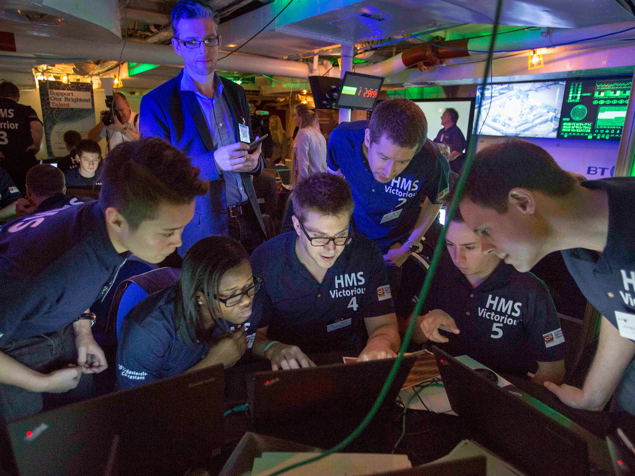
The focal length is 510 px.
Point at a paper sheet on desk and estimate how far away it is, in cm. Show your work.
Position in the image: (438, 393)
Opposite edges: (407, 406), (498, 374)
Size in pixels = sqrt((498 - 407)^2 + (406 - 374)^2) = 96 px
Real size ≈ 24.6 cm
Distance = focal length * real size / size in pixels = 510 * 24.6 / 96 = 130.7 cm
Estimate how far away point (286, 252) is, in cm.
170.2
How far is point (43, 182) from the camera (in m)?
2.38
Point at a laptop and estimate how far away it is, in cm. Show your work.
Position in the image: (323, 388)
Opposite edges: (249, 400), (407, 376)
Size in pixels = sqrt((407 - 249)^2 + (400 - 376)^2) = 160 px
Real size ≈ 35.0 cm
Distance = focal length * real size / size in pixels = 510 * 35.0 / 160 = 111.6 cm
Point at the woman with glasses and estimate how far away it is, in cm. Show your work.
Position in the image: (192, 316)
Opposite edges: (117, 386), (249, 265)
Size in pixels = sqrt((249 - 117)^2 + (386 - 265)^2) = 179 px
Real size ≈ 48.8 cm
Distance = focal length * real size / size in pixels = 510 * 48.8 / 179 = 139.0 cm
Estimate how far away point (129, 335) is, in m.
1.33
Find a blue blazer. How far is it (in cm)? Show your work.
Position in the image: (199, 146)
Opposite edges: (175, 77), (225, 235)
Size in pixels = sqrt((225 - 175)^2 + (235 - 77)^2) = 166 px
Real size ≈ 56.8 cm
Distance = focal length * real size / size in pixels = 510 * 56.8 / 166 = 174.5 cm
